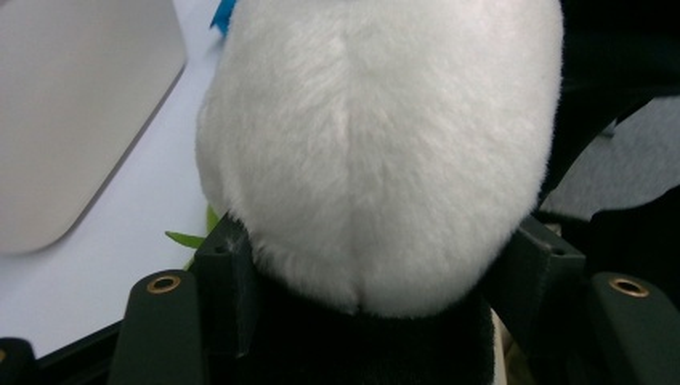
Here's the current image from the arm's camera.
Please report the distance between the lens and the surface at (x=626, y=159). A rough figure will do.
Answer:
1.22m
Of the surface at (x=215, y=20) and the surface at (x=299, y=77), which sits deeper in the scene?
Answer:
The surface at (x=215, y=20)
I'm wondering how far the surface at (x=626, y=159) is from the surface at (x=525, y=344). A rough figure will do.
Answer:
1.51m
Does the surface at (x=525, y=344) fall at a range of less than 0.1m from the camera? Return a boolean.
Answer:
True
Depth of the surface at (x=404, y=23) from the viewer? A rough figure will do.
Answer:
0.07m
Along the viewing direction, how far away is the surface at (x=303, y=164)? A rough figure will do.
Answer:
0.07m
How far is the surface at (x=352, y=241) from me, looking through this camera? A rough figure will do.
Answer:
0.07m
